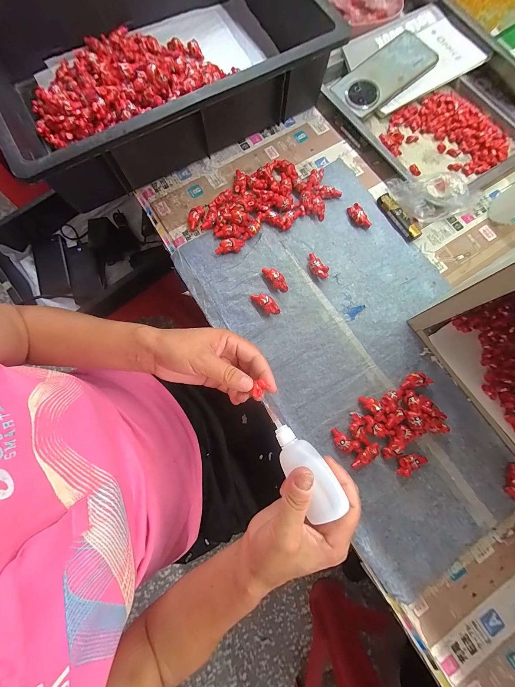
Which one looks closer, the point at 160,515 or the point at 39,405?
the point at 39,405

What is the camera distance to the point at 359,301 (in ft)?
1.144

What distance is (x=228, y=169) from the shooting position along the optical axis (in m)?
0.391

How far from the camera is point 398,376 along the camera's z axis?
12.89 inches

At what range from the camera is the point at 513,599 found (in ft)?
0.909

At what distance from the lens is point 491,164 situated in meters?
0.382

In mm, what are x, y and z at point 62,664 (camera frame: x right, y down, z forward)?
(-123, 202, 163)

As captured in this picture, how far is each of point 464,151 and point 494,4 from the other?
323 millimetres

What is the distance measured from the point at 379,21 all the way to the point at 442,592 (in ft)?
2.620

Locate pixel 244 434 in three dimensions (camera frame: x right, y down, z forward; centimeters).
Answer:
(-2.2, 15.8, 45.1)

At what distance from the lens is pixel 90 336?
29.1 centimetres

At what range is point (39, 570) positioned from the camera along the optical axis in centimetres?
16.2

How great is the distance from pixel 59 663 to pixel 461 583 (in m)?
0.372

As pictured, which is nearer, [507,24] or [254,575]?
[254,575]

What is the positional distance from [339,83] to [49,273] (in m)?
0.735

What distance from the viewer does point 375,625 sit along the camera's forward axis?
0.729m

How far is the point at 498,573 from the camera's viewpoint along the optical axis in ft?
0.924

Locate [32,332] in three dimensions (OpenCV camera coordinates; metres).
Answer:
(-0.252, -0.012, 0.288)

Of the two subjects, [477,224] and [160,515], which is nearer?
[160,515]

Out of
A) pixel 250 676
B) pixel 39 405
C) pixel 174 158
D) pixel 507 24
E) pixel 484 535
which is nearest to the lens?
pixel 39 405

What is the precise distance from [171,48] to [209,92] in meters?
0.230

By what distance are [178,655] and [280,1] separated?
974 millimetres

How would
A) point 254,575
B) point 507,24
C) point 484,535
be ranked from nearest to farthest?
point 254,575
point 484,535
point 507,24
